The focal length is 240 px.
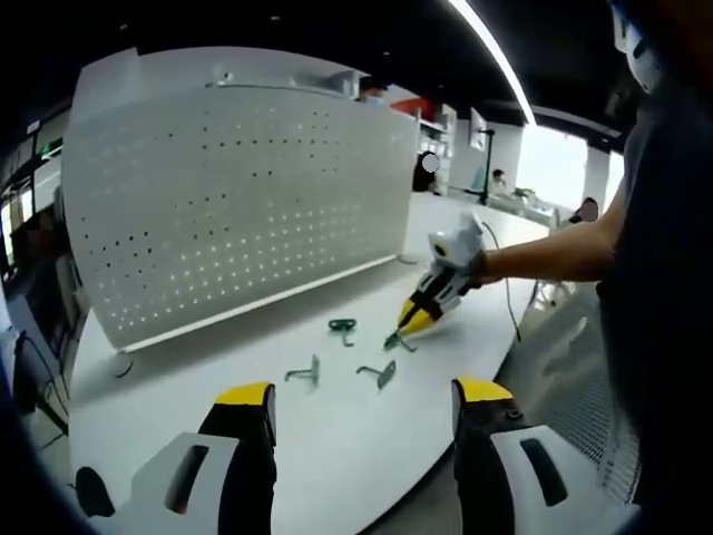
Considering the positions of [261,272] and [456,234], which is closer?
[456,234]

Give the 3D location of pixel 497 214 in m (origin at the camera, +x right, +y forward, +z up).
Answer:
(1.026, 1.521, 0.434)

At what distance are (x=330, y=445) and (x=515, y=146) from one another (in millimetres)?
6057

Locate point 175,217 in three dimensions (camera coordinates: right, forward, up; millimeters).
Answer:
(-259, 251, 77)

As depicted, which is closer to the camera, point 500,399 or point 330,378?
point 500,399

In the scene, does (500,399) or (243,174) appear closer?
(500,399)

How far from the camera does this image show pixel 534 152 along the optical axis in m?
3.68

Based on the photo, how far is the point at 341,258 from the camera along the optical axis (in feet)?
1.66

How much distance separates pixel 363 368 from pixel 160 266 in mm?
330

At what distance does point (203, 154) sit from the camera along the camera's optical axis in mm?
244

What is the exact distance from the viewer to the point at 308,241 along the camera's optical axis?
16.99 inches

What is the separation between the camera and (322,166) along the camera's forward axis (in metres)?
0.39

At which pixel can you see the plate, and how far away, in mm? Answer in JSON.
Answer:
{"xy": [341, 327], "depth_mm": 367}

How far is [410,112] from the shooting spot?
355.8 cm

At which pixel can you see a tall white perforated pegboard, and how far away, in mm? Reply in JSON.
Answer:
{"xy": [234, 190], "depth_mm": 300}

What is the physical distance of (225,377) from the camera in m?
0.26

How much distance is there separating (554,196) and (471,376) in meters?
5.45

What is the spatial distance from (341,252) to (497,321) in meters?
0.35

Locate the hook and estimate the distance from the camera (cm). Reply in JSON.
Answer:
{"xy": [396, 341], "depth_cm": 35.2}

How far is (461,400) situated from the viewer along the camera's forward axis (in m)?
0.09
